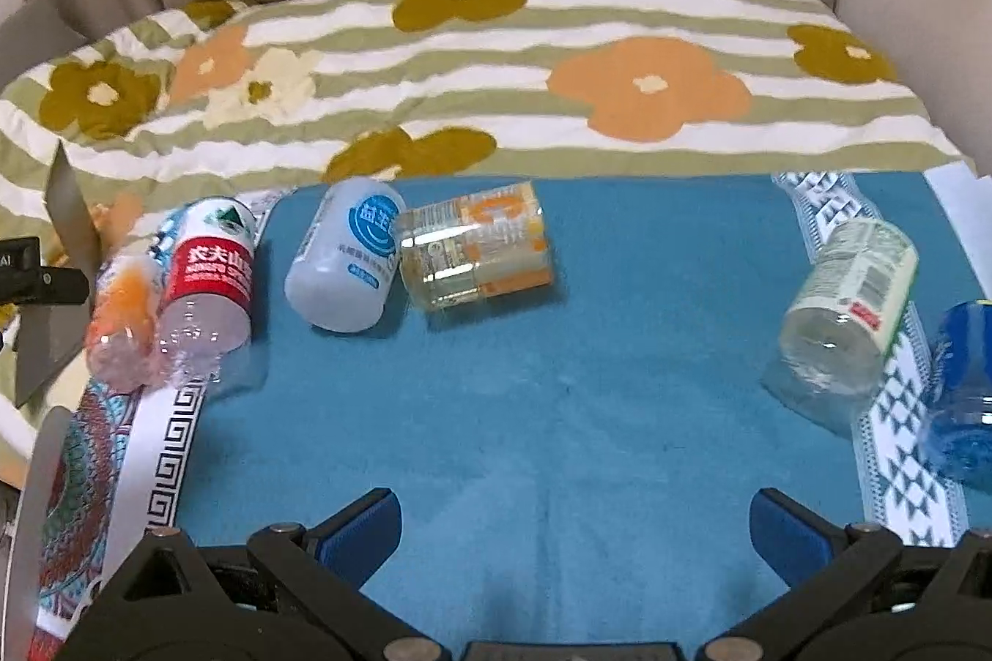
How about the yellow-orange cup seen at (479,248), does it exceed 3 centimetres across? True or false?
True.
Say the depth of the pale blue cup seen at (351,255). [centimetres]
Roughly 26.1 centimetres.
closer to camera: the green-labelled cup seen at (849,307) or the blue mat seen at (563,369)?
The green-labelled cup.
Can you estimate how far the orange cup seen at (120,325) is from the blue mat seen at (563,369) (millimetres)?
Roughly 276 millimetres.
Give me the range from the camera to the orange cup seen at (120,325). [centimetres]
Roughly 25.0 centimetres.
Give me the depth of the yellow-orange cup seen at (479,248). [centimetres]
Roughly 26.5 centimetres.
